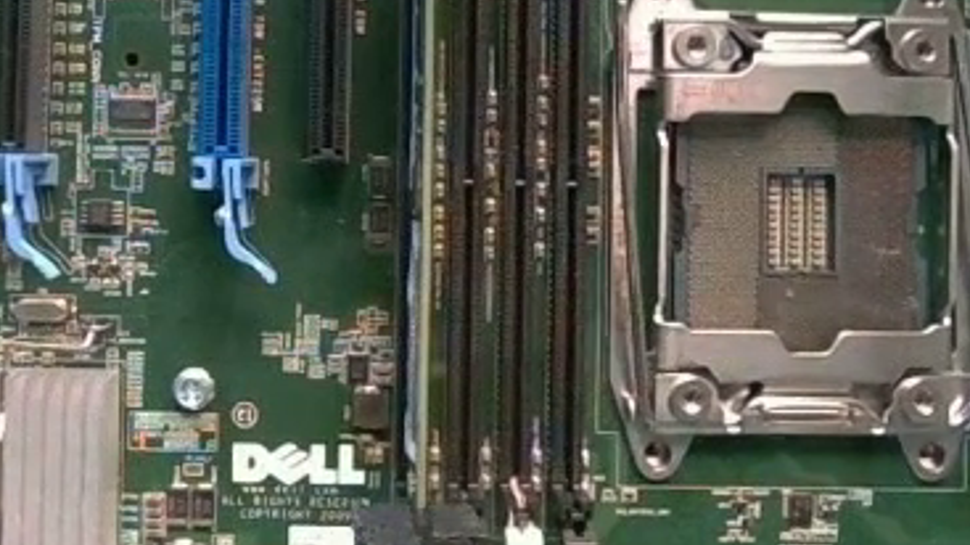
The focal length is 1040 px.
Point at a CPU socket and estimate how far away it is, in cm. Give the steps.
Pixel: (799, 257)
Edges: (800, 17), (800, 432)
Size in pixels = 432 - 17 = 415 px
True size ~ 8.4 cm
Depth = focal length * true size / size in pixels = 1040 * 8.4 / 415 = 21.1 cm
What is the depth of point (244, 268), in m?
0.212
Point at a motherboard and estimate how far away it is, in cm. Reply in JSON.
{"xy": [376, 25], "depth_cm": 21.5}
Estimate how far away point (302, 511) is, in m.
0.210
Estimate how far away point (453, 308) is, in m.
0.209
